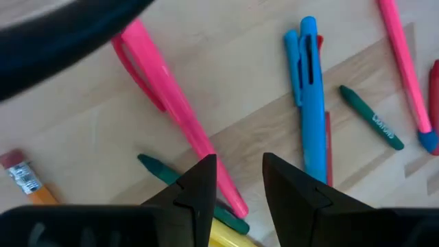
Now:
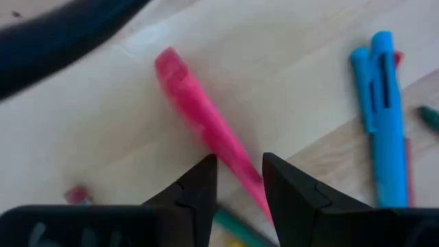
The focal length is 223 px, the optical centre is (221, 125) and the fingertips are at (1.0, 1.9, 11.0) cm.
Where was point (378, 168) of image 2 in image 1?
[305, 137]
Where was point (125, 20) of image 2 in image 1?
out of view
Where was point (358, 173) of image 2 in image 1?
[289, 141]
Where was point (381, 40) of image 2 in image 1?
[306, 24]
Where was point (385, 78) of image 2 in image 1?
[310, 57]
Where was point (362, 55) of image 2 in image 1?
[292, 36]
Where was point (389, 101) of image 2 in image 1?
[313, 78]
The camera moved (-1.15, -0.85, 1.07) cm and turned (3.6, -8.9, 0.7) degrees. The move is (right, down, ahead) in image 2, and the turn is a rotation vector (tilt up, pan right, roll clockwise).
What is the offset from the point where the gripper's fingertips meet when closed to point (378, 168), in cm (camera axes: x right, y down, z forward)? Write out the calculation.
In image 1: (305, 137)
Lens distortion: small
Without the rotation = (305, 137) rotated by (-3.6, 8.9, -0.7) degrees = (348, 151)
Parallax in x = 348 - 378 = -30 px
Pixels from centre = 348 - 221 = 127 px
Depth = (focal length * move right - pixels from centre * move ahead) / parallax = (223 * (-1.15) - 127 * 1.07) / (-30) = (-256.45 - 135.89) / (-30) = -392.34 / (-30) = 13.1 cm
Right of the camera ≈ 9.4 cm
Down from the camera ≈ 2.5 cm
From the fingertips = (right, down, depth) - fingertips = (9.4, 2.5, 13.1) - (1.0, 1.9, 11.0) = (8.4, 0.6, 2.1) cm
Would closing now pinch that exact spot? no
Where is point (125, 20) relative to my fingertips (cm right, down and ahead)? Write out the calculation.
In image 1: out of view, so can't triangulate
Estimated depth ≈ 9.2 cm
Right of the camera = (x - centre x) * depth / focal length = (125 - 221) * 9.2 / 223 = -4.0 cm
Down from the camera = (y - centre y) * depth / focal length = (20 - 125) * 9.2 / 223 = -4.3 cm
From the fingertips = (right, down, depth) - fingertips = (-4.0, -4.3, 9.2) - (1.0, 1.9, 11.0) = (-5.0, -6.2, -1.8) cm
Would closing now pinch that exact spot? no
